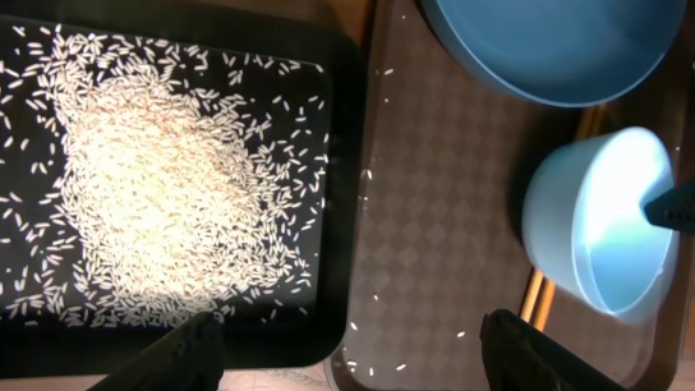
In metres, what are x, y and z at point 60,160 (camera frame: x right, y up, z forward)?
(-0.156, 0.019, 0.224)

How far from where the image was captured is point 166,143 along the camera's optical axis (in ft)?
0.780

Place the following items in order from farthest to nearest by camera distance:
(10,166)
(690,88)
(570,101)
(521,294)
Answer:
(690,88) → (521,294) → (570,101) → (10,166)

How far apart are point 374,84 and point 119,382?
9.28 inches

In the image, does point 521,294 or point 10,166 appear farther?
point 521,294

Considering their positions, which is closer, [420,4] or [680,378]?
[420,4]

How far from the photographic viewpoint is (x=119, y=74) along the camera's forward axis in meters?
0.229

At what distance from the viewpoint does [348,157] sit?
25.4cm

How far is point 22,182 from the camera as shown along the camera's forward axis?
0.722ft

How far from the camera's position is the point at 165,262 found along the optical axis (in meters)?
0.241

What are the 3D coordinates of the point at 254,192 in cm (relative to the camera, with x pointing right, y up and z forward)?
(-5.6, 0.2, 25.3)

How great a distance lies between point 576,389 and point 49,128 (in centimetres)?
26.1

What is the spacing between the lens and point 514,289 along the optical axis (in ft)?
1.004

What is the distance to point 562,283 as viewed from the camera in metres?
0.272

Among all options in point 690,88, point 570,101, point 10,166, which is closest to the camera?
point 10,166

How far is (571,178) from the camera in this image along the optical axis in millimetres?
259

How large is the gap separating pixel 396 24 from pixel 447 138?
0.274 ft

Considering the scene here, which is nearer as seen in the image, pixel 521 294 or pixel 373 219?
pixel 373 219

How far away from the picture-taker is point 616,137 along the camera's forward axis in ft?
0.833

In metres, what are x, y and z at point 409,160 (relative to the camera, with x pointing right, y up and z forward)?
(0.042, 0.024, 0.279)

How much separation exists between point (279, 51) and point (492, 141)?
0.524 ft

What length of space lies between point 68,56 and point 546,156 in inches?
12.41

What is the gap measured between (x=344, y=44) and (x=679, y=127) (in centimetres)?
30.2
